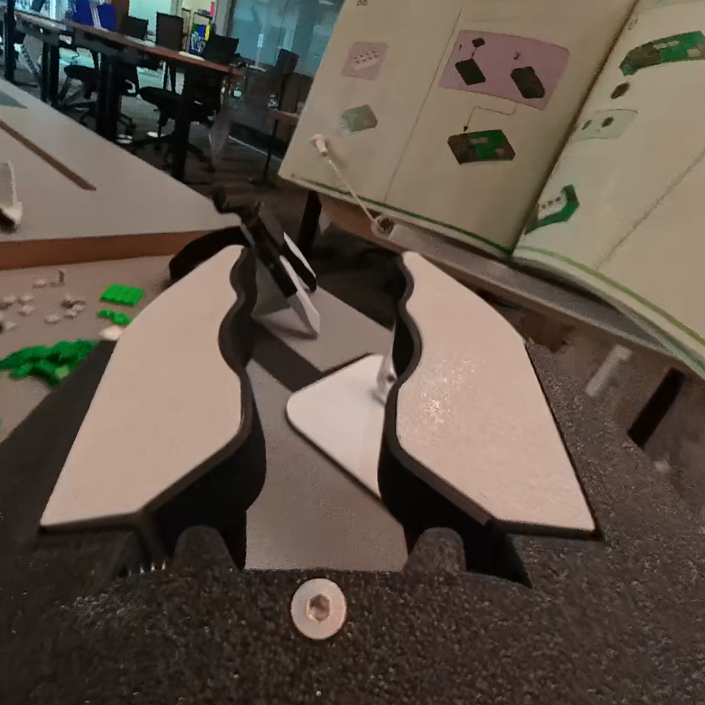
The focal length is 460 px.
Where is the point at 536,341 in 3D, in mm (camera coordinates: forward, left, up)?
(2402, -914, 92)

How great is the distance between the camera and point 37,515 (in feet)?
0.206

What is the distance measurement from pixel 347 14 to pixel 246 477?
1.207ft

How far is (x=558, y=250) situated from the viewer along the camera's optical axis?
24.0cm

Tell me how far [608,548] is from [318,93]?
0.355m

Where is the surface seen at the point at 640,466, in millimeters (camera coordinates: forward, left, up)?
(75, -43, -16)

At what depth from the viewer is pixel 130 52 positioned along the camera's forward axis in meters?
2.593

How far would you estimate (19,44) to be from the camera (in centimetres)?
408.2

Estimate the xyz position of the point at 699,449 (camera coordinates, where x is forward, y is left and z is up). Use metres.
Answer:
(2.034, -1.387, -0.356)

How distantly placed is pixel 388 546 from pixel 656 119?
0.279 metres

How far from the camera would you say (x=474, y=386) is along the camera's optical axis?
0.281ft

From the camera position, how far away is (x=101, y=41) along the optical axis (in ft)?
9.068

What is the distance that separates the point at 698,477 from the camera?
6.080 feet

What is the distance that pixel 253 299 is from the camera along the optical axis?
12.6 centimetres

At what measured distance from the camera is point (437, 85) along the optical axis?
28.2cm
